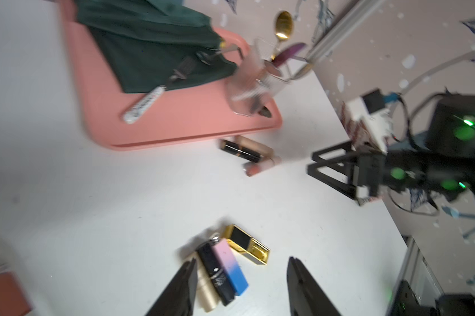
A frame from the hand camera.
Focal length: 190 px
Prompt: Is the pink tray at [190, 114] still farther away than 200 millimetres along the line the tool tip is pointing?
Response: Yep

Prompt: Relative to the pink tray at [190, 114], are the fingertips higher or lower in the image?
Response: The fingertips are lower in the image.

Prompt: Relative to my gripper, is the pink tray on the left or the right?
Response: To line up with the pink tray, the gripper must shift left.

